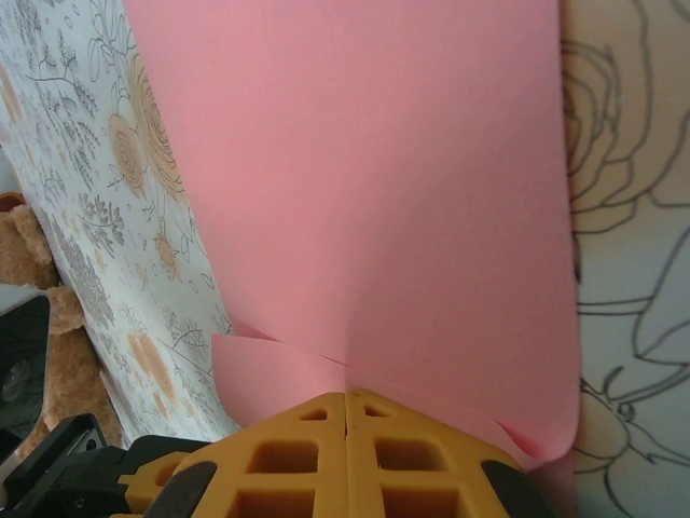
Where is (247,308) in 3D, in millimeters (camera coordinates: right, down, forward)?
(-27, 14, 117)

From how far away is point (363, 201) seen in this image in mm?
69

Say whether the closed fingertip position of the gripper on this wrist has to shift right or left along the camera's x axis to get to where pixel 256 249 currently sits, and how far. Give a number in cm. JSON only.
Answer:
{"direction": "left", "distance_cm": 2.2}

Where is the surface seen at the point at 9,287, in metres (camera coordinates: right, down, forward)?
(-0.084, 0.007, 0.105)

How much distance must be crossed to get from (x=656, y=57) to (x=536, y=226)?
0.02 m

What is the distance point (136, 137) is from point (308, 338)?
0.09m

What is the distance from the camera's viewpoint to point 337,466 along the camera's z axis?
2.47 inches

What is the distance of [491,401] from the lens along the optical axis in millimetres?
64

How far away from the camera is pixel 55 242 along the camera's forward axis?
403 millimetres

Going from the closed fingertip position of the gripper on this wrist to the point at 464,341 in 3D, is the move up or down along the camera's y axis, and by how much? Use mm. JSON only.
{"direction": "up", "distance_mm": 22}

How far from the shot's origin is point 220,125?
0.09m

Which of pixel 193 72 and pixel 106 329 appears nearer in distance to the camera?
pixel 193 72

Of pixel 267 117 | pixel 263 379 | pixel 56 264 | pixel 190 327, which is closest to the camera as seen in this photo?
pixel 267 117

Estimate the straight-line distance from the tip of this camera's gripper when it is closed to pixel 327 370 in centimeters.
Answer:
1.0

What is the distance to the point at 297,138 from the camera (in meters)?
0.08

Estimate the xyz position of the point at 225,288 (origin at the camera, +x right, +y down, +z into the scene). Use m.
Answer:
(-0.035, 0.009, 0.124)

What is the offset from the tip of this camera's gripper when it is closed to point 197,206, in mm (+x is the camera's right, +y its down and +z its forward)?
(-42, -48, 24)

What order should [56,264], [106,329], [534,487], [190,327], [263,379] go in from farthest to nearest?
[56,264] → [106,329] → [190,327] → [263,379] → [534,487]

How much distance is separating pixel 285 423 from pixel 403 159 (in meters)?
0.05

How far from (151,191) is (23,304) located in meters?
0.05

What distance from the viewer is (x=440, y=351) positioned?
0.223 feet

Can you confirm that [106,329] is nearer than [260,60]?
No

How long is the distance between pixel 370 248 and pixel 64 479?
0.12m

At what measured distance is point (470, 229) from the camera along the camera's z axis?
5.6 centimetres

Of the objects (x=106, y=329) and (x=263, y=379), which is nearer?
(x=263, y=379)

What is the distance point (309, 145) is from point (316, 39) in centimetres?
1.7

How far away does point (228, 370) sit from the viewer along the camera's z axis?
142mm
